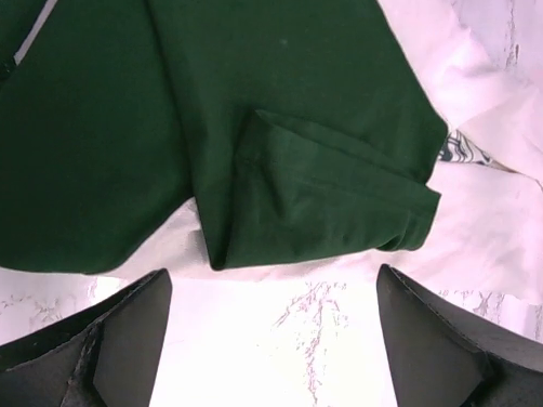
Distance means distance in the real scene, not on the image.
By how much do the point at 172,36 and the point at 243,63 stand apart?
41 mm

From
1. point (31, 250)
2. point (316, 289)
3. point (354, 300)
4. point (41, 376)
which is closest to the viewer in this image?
point (41, 376)

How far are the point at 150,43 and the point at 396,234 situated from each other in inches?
8.01

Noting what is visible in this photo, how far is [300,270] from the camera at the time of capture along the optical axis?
284mm

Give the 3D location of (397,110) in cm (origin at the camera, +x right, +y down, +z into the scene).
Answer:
(8.6, -6.3, 29.1)

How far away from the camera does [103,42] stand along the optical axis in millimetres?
191

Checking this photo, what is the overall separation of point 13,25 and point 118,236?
9.3 centimetres

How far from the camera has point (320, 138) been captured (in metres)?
0.26

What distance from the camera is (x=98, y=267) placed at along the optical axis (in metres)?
0.18

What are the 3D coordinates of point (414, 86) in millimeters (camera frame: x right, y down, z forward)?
(98, -80, 293)

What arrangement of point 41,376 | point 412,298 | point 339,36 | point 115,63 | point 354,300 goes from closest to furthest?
point 41,376 < point 412,298 < point 115,63 < point 339,36 < point 354,300

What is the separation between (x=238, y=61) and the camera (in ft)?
0.75

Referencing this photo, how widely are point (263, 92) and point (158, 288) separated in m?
0.14

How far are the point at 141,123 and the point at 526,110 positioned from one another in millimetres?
388

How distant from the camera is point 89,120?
0.610 feet

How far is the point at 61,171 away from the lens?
0.575ft

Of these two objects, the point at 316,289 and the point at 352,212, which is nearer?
the point at 352,212

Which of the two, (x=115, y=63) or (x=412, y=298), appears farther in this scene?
(x=115, y=63)

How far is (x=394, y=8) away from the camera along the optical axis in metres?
0.28

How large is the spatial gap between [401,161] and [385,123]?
0.102ft

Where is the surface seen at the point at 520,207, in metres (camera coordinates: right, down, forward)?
(0.279, 0.004, 0.468)

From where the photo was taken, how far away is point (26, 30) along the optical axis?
175 millimetres

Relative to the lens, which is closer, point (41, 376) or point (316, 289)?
point (41, 376)
